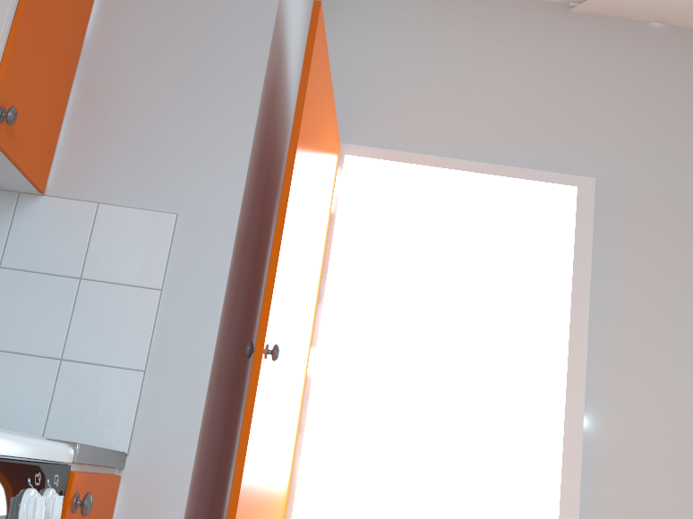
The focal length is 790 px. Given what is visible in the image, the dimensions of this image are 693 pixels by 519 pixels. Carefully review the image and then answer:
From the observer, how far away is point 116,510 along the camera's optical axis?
1.67 meters

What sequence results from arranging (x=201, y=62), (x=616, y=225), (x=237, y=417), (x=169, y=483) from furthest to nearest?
(x=616, y=225) > (x=237, y=417) > (x=201, y=62) > (x=169, y=483)

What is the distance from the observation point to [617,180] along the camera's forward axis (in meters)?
2.92

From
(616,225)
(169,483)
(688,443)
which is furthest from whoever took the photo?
(616,225)

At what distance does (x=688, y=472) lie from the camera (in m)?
2.63

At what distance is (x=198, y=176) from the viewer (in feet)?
6.18

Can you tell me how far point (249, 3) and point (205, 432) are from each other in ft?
3.52

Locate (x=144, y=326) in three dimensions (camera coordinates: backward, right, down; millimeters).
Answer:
(-1775, -453, 149)

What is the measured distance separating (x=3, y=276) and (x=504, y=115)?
74.8 inches

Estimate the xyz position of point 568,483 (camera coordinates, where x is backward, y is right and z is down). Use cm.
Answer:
(-258, 72, 73)

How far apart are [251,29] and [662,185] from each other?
1.70 m

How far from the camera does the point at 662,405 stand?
2.69 m

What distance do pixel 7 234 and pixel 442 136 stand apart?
1.65m

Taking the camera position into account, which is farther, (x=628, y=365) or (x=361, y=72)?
(x=361, y=72)

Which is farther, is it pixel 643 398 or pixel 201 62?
pixel 643 398

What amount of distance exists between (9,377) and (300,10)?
4.91ft

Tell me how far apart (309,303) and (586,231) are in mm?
1060

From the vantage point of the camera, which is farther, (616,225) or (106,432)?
(616,225)

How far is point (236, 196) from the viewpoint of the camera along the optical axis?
1874mm

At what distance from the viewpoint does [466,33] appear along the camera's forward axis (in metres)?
3.07

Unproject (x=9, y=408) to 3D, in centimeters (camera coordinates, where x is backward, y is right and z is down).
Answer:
(-171, -73, 32)

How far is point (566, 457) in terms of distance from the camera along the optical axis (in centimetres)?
260

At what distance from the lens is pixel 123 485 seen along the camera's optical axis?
5.52 feet
